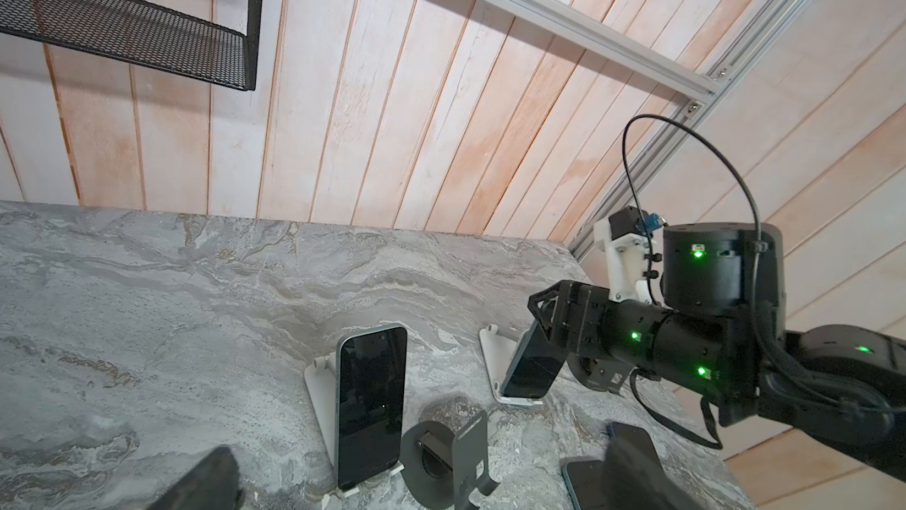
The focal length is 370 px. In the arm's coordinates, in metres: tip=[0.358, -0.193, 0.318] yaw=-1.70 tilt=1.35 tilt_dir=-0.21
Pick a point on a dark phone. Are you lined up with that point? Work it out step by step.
Dark phone: pixel (530, 369)
Spot straight below the gripper: below the image
Gap right in the image: about 0.248 m
Gap up in the image: about 0.234 m
Image right, in the arm's axes = (cos(yaw), sin(yaw)) = (cos(-1.70), sin(-1.70)) = (-0.129, -0.992)
Image up, in the arm's axes = (-sin(yaw), cos(yaw)) = (0.992, -0.129)
Move = gap right * image right + gap up * image up = 0.248 * (-0.129, -0.992) + 0.234 * (0.992, -0.129) = (0.200, -0.276) m
Goal = tip + move = (0.358, -0.193) + (0.200, -0.276) = (0.558, -0.469) m
Distance to move = sqrt(0.200^2 + (-0.276)^2) = 0.341 m
Lined up (within 0.02 m)? 0.341 >= 0.02, so no
